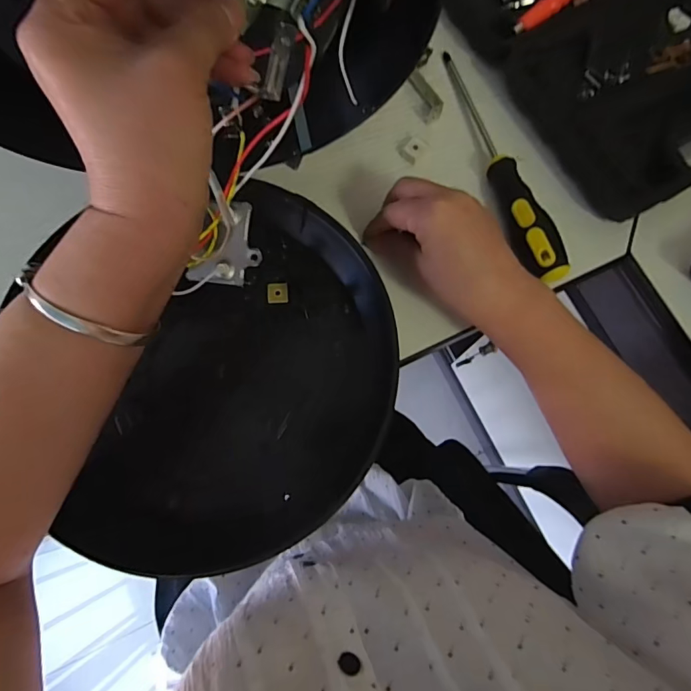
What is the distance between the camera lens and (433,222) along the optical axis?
278 millimetres

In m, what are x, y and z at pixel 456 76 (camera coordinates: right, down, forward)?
(0.096, -0.232, 0.389)

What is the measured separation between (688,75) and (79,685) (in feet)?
6.036

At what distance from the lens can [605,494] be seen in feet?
1.087

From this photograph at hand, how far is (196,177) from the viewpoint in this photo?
191 mm

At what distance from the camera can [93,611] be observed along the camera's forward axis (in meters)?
1.349

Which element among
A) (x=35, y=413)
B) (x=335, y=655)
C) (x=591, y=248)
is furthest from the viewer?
(x=591, y=248)

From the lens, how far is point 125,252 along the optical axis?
0.604 feet

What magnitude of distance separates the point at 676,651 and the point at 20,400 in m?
0.304

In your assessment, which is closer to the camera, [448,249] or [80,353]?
[80,353]

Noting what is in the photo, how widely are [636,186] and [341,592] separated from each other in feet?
1.167

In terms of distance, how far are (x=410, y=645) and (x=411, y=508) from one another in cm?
23.3

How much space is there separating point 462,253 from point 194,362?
19.7 centimetres

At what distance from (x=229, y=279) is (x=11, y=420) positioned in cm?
16.9

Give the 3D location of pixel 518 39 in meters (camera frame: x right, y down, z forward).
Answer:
(0.141, -0.250, 0.369)

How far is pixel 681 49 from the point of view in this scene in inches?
15.27

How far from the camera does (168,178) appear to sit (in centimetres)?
18.1

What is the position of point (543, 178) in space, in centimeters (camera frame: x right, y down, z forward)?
(16.2, -13.7, 36.8)

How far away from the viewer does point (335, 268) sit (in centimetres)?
33.4

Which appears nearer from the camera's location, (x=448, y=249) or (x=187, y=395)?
(x=448, y=249)

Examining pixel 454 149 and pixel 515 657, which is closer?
pixel 515 657

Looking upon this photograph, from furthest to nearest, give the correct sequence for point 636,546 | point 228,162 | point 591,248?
point 591,248
point 228,162
point 636,546

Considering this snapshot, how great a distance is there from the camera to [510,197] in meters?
0.350
